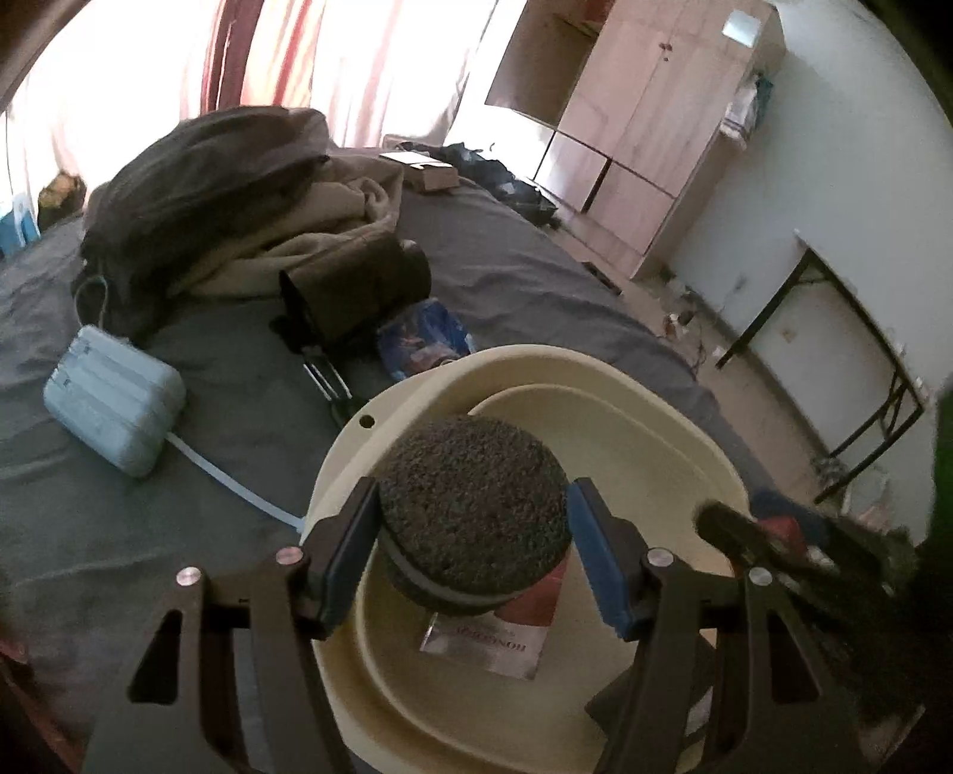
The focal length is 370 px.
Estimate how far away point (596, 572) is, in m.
0.08
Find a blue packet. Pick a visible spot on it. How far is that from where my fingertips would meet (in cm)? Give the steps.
Where the fingertips would meet: pixel (472, 483), depth ≈ 13.1 cm
Blue packet: pixel (426, 340), depth ≈ 24.3 cm
Forward = object depth - fingertip depth = 24.3 - 13.1 = 11.2 cm
Right of the fingertips ≈ -3.1 cm
Down from the fingertips ≈ -6.6 cm
Straight-line distance = √(forward² + right² + down²) = √(11.2² + (-3.1)² + (-6.6)²) = 13.4 cm
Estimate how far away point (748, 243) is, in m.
1.42
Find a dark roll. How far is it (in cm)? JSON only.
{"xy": [364, 292], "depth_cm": 21.7}
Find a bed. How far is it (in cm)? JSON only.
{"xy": [525, 280], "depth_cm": 34.0}
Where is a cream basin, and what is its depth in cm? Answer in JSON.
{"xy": [650, 417], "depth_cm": 22.8}
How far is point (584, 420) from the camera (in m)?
0.23
